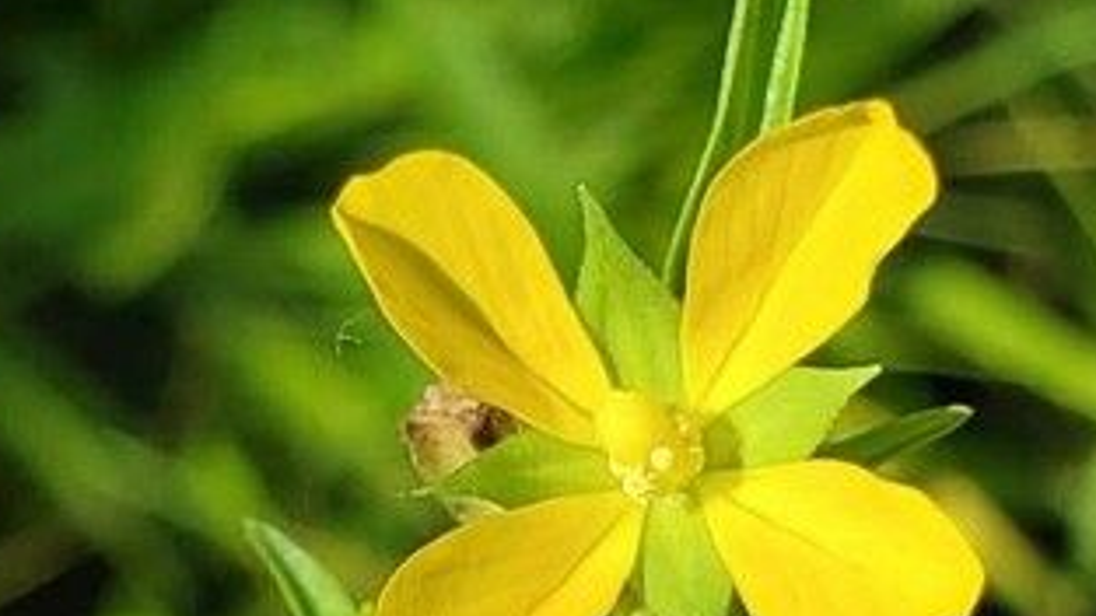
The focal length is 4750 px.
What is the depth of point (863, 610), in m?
0.148
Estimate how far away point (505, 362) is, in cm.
15.5
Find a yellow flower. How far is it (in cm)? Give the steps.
Position in the image: (642, 439)
Edge pixels: (383, 593), (936, 187)
Size in pixels = √((936 - 383)² + (593 - 187)²) = 686 px
Actual size ≈ 2.2 cm
Distance from the camera = focal length · actual size / size in pixels = 4750 · 2.2 / 686 = 15.2 cm
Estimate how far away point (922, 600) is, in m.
0.147
